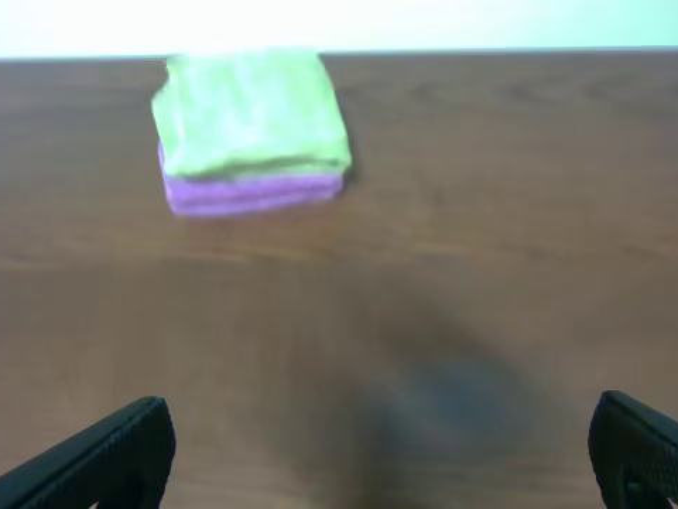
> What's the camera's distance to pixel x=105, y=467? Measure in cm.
7.8 centimetres
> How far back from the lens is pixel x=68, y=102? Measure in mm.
551 millimetres
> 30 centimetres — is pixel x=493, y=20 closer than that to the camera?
no
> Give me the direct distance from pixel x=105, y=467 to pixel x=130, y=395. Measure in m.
0.257 metres
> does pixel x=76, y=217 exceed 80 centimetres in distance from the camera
no
